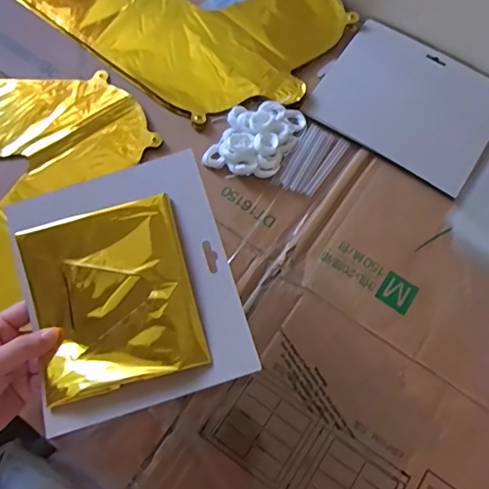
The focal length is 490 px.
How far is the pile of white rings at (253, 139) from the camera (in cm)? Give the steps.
Edges: (277, 102), (234, 175)
Real size ≈ 9.0 cm
Apparent size = √((277 − 234)² + (175 − 102)²) = 85 px
Distance from the camera = focal length × real size / apparent size = 490 × 9.0 / 85 = 51.9 cm
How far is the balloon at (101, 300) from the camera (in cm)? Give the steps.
Edges: (74, 216), (118, 389)
Real size ≈ 14.1 cm
Apparent size = √((118 − 74)² + (389 − 216)²) = 179 px
Distance from the camera = focal length × real size / apparent size = 490 × 14.1 / 179 = 38.6 cm
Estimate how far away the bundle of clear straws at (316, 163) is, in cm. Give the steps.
Edges: (331, 132), (292, 191)
Real size ≈ 7.5 cm
Apparent size = √((331 − 292)² + (191 − 132)²) = 71 px
Distance from the camera = focal length × real size / apparent size = 490 × 7.5 / 71 = 51.8 cm
